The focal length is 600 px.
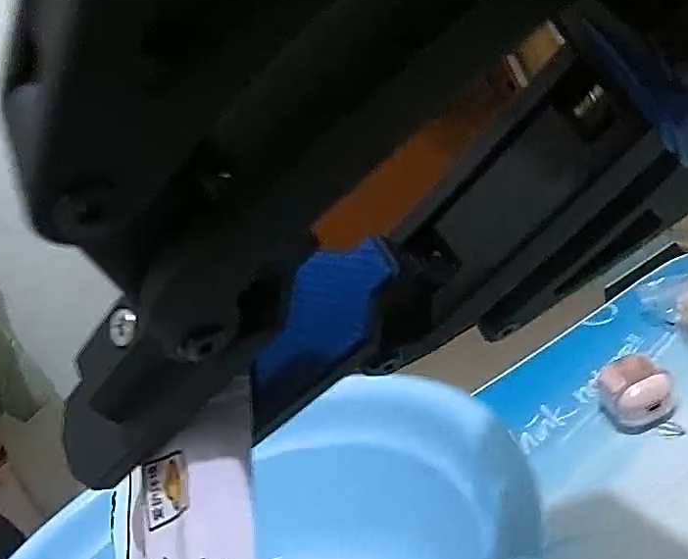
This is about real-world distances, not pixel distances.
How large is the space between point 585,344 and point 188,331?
0.406 metres

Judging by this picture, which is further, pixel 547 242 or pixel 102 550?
pixel 102 550

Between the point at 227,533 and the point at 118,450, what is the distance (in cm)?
2.3

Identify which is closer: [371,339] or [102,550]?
[371,339]

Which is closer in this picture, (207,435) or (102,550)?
(207,435)

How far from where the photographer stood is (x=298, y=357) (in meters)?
0.095

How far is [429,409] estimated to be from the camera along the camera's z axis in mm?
235

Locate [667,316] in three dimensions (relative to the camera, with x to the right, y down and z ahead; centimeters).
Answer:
(23.4, 1.0, 38.9)

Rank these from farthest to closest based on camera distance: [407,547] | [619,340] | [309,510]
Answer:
[619,340], [309,510], [407,547]

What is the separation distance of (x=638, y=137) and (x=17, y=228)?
1602mm

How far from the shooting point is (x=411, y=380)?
25.3 cm

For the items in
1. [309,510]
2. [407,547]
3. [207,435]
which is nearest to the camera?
[207,435]

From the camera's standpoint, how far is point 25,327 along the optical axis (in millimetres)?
1452

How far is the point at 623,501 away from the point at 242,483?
25.0 centimetres

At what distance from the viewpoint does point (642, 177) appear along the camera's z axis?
0.094m

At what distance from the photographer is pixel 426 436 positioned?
23.8 cm

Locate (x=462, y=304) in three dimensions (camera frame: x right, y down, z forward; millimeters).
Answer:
(21, 4, 106)

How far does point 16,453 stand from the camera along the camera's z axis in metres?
1.462

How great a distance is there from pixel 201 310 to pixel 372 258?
3.3 centimetres

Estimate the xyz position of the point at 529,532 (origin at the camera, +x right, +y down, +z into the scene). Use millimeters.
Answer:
(52, 62, 146)

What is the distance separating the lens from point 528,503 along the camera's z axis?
0.514ft

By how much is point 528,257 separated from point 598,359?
1.100ft

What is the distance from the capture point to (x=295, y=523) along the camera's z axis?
0.951 ft
